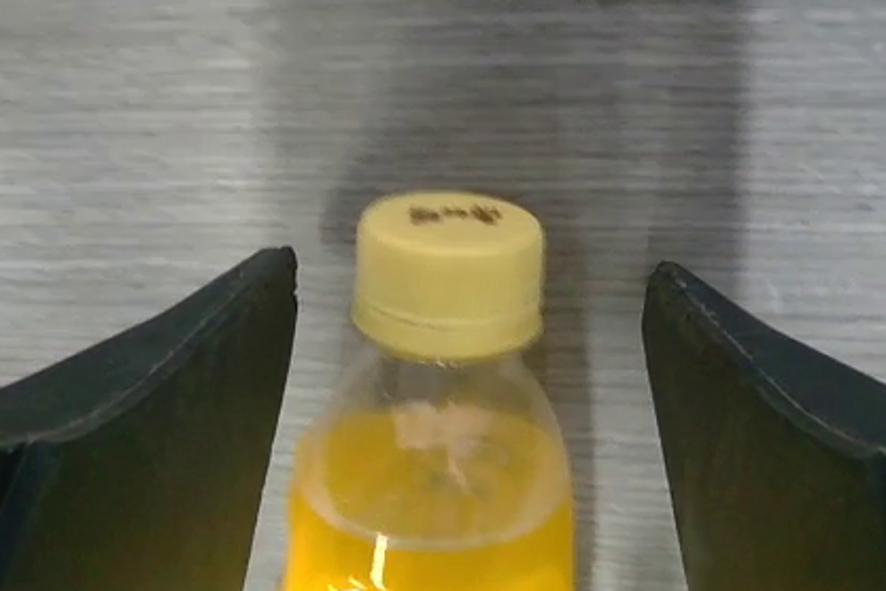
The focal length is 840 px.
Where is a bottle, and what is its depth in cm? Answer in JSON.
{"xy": [428, 564], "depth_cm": 12.4}
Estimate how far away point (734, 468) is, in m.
0.095
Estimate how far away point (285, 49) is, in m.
0.148
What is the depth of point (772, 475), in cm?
8.3
